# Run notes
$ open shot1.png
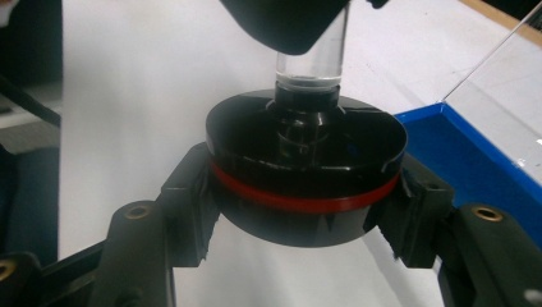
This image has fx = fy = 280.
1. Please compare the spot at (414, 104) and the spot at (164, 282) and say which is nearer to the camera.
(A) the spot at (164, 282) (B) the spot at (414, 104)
(A)
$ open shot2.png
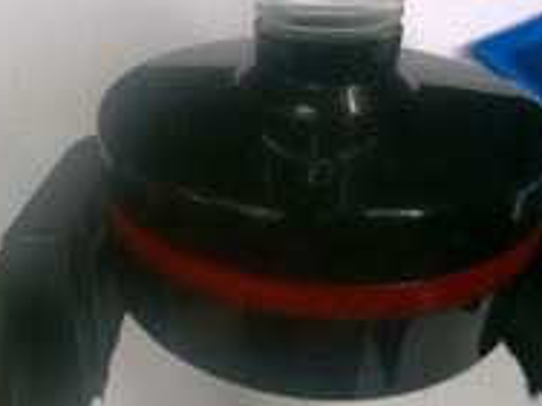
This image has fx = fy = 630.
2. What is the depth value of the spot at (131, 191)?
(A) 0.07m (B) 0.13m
(A)
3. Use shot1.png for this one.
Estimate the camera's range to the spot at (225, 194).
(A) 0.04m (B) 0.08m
(B)
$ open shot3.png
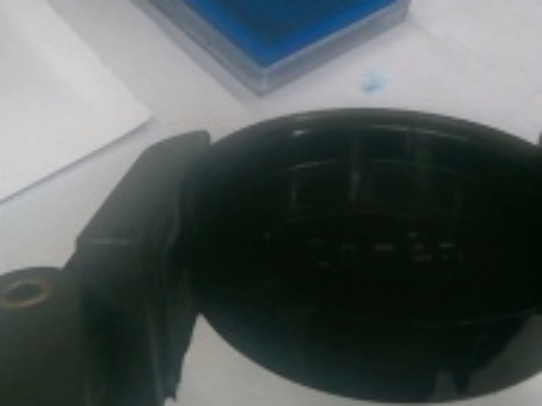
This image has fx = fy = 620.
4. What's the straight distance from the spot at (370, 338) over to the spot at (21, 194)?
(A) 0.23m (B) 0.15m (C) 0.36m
(B)
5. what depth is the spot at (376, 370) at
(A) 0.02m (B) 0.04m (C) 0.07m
(C)
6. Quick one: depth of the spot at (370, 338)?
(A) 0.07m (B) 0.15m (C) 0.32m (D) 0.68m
(A)
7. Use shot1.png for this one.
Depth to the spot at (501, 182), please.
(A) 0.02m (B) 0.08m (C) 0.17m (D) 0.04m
(C)
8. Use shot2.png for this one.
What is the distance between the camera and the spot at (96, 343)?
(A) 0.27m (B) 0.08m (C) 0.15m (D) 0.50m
(B)
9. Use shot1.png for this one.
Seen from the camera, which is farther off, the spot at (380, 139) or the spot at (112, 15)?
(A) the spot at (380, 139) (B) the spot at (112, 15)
(B)
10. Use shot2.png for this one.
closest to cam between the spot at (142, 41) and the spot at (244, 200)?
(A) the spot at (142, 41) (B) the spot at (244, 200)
(B)
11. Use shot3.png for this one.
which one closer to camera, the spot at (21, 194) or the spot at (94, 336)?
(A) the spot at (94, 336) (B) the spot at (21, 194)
(A)
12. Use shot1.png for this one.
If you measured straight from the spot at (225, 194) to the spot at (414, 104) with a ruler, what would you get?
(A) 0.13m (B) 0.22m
(B)
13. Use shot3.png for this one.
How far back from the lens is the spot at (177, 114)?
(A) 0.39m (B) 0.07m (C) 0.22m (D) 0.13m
(C)
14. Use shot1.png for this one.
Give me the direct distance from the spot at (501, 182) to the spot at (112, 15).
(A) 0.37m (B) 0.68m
(A)
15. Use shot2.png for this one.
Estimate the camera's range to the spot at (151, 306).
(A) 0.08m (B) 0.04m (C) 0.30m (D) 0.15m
(A)
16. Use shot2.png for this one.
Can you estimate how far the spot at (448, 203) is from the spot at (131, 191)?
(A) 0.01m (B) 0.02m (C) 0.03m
(C)
